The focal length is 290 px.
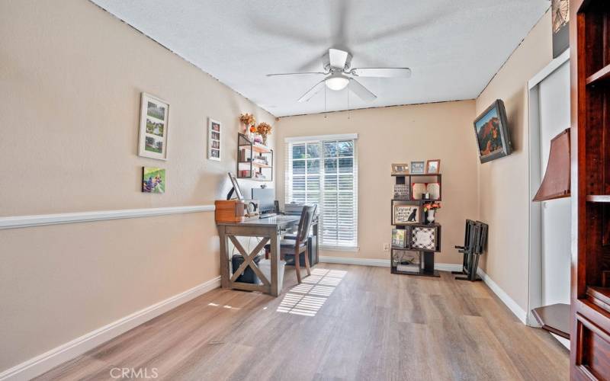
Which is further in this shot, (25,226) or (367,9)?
(367,9)

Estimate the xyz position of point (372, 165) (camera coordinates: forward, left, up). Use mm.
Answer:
(4816, -1119, 411)

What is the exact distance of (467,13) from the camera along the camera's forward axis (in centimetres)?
229

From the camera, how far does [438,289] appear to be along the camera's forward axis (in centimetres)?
352

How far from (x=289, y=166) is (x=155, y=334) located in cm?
344

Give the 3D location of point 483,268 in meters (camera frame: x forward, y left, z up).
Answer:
(3.89, -2.40, -1.05)

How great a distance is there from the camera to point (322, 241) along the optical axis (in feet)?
16.6

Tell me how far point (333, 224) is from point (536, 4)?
144 inches

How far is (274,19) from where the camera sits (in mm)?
2359

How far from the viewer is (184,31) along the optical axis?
8.40 feet

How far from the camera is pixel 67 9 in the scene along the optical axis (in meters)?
2.03

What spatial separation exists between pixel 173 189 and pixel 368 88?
2.75 metres

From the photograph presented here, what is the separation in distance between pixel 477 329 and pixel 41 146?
140 inches

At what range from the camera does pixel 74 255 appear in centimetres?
205

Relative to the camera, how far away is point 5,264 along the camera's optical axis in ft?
5.61

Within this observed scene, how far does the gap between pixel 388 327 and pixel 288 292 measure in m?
1.28

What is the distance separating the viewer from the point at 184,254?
10.0ft

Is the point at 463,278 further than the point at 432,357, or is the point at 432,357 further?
the point at 463,278

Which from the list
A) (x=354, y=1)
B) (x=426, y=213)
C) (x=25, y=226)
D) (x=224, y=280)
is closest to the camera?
(x=25, y=226)

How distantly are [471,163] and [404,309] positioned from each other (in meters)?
2.60

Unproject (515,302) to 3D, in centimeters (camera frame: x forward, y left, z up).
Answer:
(282, -205, -108)

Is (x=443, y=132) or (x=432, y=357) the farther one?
(x=443, y=132)

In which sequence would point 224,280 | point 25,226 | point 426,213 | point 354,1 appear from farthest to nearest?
1. point 426,213
2. point 224,280
3. point 354,1
4. point 25,226
